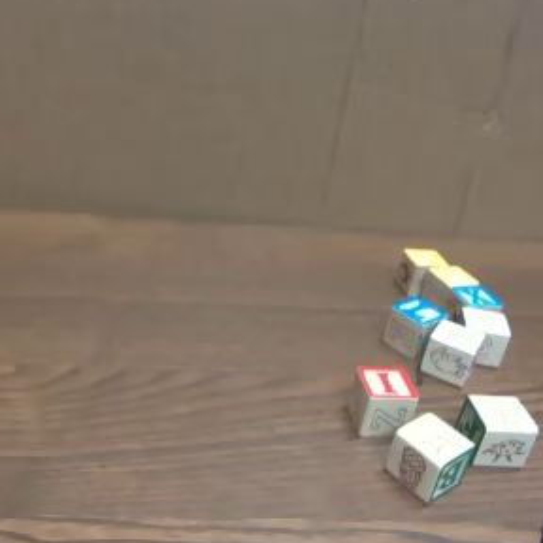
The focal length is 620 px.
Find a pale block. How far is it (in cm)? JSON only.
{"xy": [385, 393], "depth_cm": 35.0}
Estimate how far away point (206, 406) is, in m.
0.374
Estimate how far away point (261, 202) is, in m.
0.616
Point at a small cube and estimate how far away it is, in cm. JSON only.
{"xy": [430, 451], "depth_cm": 31.3}
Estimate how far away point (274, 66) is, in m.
0.553
